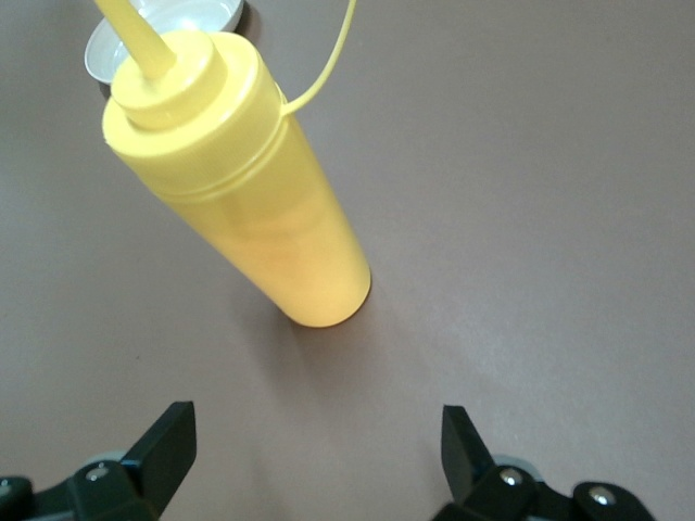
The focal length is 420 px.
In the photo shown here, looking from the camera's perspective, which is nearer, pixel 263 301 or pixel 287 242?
pixel 287 242

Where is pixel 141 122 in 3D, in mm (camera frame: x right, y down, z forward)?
(-65, -44, 131)

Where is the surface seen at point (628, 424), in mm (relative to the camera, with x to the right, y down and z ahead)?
(134, 79, 201)

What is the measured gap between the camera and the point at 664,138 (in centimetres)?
26.2

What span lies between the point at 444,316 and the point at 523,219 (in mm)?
80

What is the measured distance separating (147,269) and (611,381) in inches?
12.74

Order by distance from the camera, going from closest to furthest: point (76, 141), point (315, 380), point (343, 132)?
point (315, 380) → point (343, 132) → point (76, 141)

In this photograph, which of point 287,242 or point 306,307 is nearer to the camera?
point 287,242

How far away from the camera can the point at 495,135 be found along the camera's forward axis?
0.299m

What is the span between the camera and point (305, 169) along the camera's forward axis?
6.60 inches

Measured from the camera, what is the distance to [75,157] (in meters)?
0.433

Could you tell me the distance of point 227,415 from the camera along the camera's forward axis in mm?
259

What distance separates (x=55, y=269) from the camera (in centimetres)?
36.3

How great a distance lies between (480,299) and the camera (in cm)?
24.8

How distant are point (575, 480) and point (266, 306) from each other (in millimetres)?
200

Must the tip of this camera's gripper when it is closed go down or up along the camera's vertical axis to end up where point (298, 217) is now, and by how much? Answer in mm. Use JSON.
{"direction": "up", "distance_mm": 78}

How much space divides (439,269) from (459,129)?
115 millimetres

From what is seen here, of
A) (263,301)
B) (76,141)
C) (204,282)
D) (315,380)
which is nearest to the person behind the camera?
(315,380)

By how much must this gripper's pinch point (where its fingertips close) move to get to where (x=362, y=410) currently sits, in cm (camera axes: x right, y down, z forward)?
(1.8, 2.5, 7.4)

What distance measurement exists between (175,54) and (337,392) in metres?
0.189

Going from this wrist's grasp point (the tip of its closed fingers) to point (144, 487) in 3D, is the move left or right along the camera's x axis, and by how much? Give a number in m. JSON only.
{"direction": "left", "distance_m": 0.045}

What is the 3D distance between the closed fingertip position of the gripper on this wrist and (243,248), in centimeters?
7.5

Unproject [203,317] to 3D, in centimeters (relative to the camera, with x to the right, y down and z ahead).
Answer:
(-10.4, 3.9, 29.8)

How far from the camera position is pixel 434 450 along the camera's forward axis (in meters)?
0.219

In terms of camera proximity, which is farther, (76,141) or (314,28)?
(76,141)

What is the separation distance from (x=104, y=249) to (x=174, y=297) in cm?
9.9

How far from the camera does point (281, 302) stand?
23.5 centimetres
